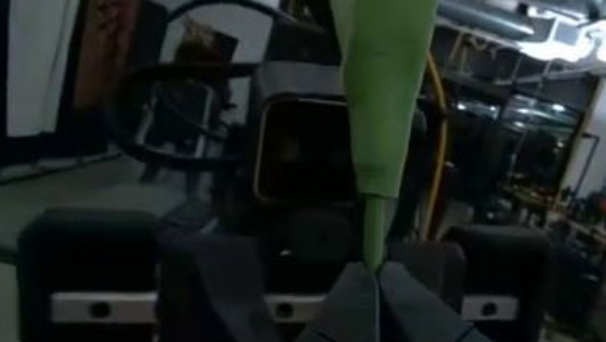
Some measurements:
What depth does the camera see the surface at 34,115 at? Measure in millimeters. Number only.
3708
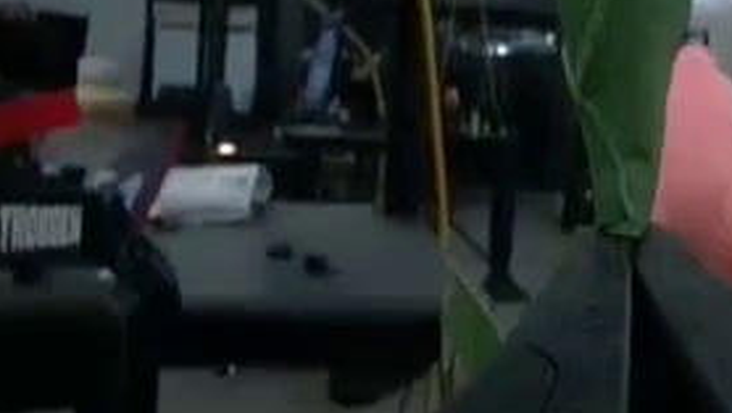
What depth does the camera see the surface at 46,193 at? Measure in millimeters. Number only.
466
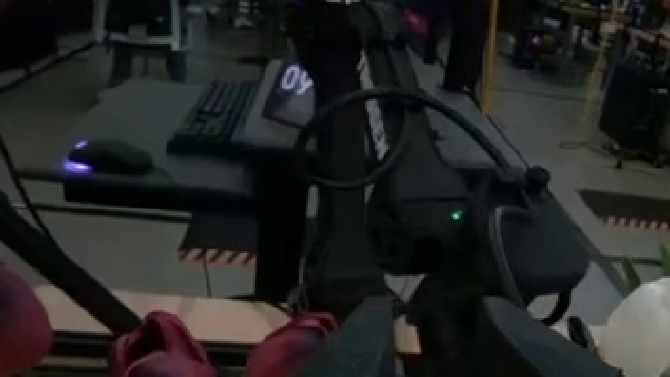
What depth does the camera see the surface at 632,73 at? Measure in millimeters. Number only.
4370
